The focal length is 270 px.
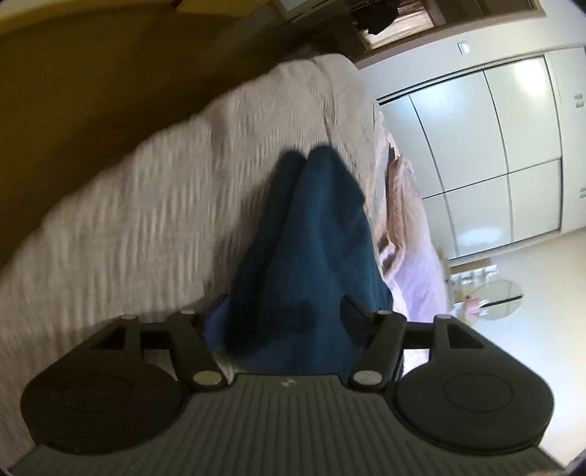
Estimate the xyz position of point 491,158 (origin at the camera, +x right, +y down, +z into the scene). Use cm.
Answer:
(163.3, -60.8, 166.5)

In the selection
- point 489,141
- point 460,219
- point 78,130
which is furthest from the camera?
point 460,219

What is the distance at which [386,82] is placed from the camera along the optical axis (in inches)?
62.68

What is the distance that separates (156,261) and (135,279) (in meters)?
0.017

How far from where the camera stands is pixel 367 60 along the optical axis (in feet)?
4.976

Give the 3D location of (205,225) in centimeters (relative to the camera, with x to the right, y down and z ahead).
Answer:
(-5.3, -0.6, 17.0)

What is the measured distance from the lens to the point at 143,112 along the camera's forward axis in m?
0.785

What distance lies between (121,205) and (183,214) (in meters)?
0.042

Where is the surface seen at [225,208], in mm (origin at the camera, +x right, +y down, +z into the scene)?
(-45, -19, 193)

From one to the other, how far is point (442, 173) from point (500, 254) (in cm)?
130.1

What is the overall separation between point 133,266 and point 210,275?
0.052 metres

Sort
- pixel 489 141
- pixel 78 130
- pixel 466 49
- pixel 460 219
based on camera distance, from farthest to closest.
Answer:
pixel 460 219 → pixel 489 141 → pixel 466 49 → pixel 78 130

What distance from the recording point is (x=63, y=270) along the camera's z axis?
3.27 inches

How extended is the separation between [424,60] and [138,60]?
1.706 metres

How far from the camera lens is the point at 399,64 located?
4.823ft

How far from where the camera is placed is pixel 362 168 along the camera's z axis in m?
0.507

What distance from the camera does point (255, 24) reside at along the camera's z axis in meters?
1.599

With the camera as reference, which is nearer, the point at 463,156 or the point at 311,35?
the point at 463,156

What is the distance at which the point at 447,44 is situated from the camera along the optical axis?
1.249 m

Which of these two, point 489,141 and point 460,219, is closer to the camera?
point 489,141

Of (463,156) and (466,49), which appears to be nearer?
(466,49)

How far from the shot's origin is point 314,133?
35.6cm

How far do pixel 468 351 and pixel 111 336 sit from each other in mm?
114
